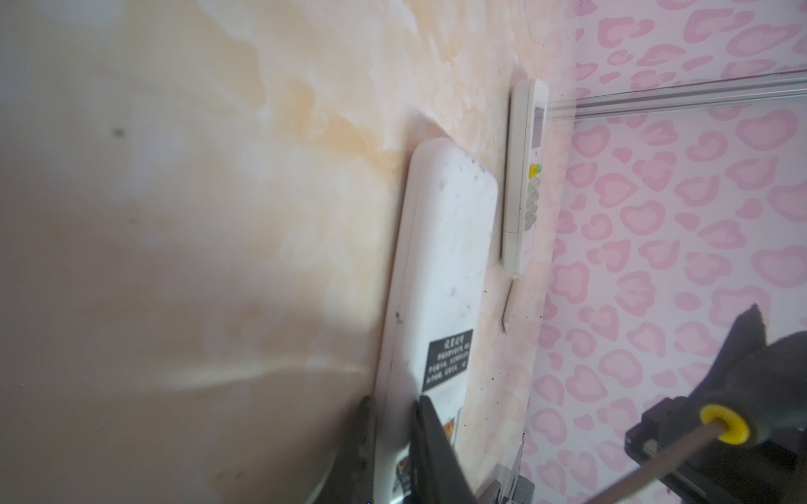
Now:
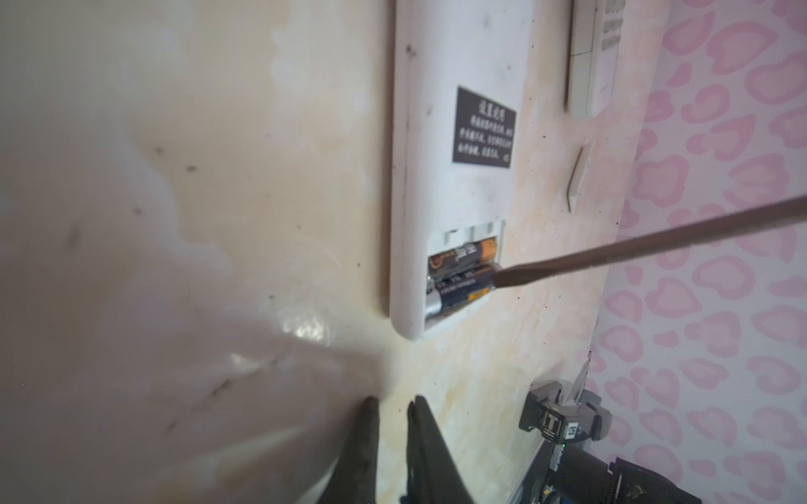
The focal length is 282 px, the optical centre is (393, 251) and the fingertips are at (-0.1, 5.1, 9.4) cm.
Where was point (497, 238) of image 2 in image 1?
[454, 420]
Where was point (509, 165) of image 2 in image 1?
[466, 367]
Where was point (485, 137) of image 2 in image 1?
[447, 362]
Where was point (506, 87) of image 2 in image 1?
[465, 320]
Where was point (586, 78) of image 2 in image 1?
[515, 248]
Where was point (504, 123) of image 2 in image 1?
[463, 343]
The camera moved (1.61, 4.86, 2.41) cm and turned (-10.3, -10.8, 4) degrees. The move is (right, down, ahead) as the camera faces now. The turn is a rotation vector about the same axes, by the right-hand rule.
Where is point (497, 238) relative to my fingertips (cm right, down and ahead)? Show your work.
In image 1: (454, 420)
Lens distortion: small, but non-square pixels can throw off triangulation
Depth by eye ≈ 11.0 cm
Right of the camera = (x − centre x) × depth ÷ focal length = (497 − 393) × 11.0 ÷ 282 = 4.1 cm
Down from the camera = (y − centre y) × depth ÷ focal length = (238 − 251) × 11.0 ÷ 282 = -0.5 cm
Offset = (right, down, depth) − fingertips = (4.1, -0.5, 11.0) − (-0.1, 5.1, 9.4) = (4.2, -5.6, 1.6) cm
Would closing now pinch that exact spot? no
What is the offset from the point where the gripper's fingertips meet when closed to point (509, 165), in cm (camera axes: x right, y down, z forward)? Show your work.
In image 1: (466, 367)
Lens distortion: small, but non-square pixels can throw off triangulation
Depth by eye ≈ 9.6 cm
Right of the camera = (x − centre x) × depth ÷ focal length = (509 − 393) × 9.6 ÷ 282 = 3.9 cm
Down from the camera = (y − centre y) × depth ÷ focal length = (165 − 251) × 9.6 ÷ 282 = -2.9 cm
Offset = (right, down, depth) − fingertips = (3.9, -2.9, 9.6) − (-0.1, 5.1, 9.4) = (4.0, -8.0, 0.2) cm
Would closing now pinch that exact spot? no
